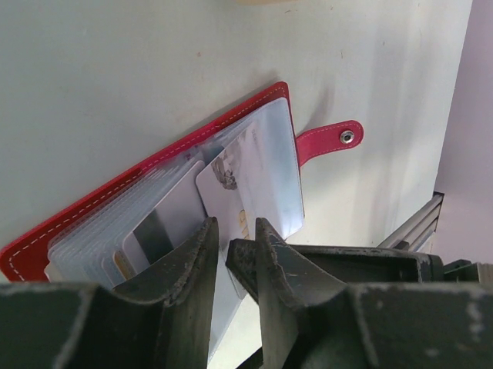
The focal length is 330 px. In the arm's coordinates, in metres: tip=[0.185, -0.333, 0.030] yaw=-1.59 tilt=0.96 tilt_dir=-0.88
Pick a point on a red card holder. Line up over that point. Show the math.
Red card holder: at (21, 260)
Going straight down, the gripper lands at: (196, 210)
Gap right in the picture ~ -0.078 m
Gap up in the picture ~ 0.007 m (as if seen from straight overhead; perspective puts the point's pixel below the landing spot)
Picture right, in the arm's axes = (cos(yaw), sin(yaw)) = (cos(-1.59), sin(-1.59)) = (-0.019, -1.000)
Picture up, in the arm's axes = (-sin(yaw), cos(yaw)) = (1.000, -0.019)
Move = gap right * picture right + gap up * picture up = -0.078 * (-0.019, -1.000) + 0.007 * (1.000, -0.019) = (0.008, 0.078) m
Target = tip + move = (0.185, -0.333) + (0.008, 0.078) = (0.193, -0.255) m
Distance to move = sqrt(0.008**2 + 0.078**2) = 0.078 m
Lined up before moving (within 0.02 m)? 0.078 >= 0.02, so no
